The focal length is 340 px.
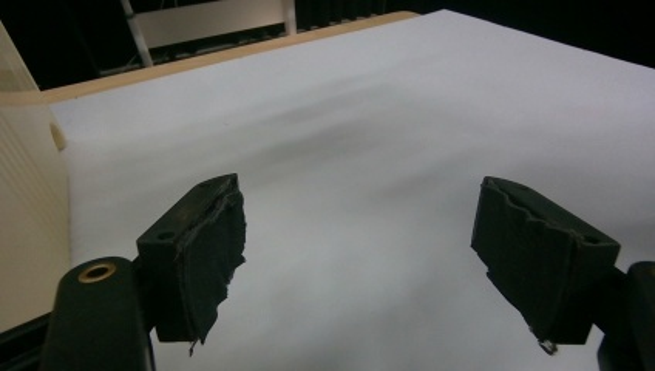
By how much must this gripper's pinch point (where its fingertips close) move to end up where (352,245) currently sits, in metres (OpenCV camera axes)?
(0.007, 0.031, 0.107)

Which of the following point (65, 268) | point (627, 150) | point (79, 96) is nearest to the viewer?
point (65, 268)

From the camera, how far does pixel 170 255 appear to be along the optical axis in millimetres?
66

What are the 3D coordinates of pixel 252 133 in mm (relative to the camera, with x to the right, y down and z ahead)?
(-72, -50, 320)

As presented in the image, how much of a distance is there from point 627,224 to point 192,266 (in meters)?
0.28

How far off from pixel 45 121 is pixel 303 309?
0.26 meters

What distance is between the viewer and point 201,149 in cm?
30.3

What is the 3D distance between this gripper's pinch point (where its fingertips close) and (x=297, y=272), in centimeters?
10.7

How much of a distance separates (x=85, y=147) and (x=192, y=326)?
313 millimetres

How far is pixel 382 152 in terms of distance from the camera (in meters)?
0.29

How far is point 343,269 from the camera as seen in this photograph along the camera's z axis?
0.21 metres

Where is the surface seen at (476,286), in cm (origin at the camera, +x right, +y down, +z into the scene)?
(8.7, 5.9, 19.6)

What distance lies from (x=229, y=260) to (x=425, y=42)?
1.619 ft

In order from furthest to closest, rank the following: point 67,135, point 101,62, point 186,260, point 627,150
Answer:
point 101,62
point 67,135
point 627,150
point 186,260

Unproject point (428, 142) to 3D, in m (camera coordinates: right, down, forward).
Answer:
(0.091, -0.039, 0.304)

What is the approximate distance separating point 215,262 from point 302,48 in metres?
0.45

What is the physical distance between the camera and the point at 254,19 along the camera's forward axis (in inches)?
61.72

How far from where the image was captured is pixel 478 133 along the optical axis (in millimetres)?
314

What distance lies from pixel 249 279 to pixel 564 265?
0.17m

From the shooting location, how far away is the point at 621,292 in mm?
65

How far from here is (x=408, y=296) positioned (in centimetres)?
19.3

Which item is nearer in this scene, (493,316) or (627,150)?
(493,316)

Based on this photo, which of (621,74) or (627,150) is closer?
(627,150)

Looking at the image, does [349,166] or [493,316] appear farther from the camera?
[349,166]

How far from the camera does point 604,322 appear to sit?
0.222 ft

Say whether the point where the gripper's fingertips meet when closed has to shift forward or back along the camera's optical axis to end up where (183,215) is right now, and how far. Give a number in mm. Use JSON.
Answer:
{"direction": "back", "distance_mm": 36}

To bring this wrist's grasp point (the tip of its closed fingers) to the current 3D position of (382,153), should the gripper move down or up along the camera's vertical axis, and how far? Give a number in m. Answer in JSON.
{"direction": "up", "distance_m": 0.035}
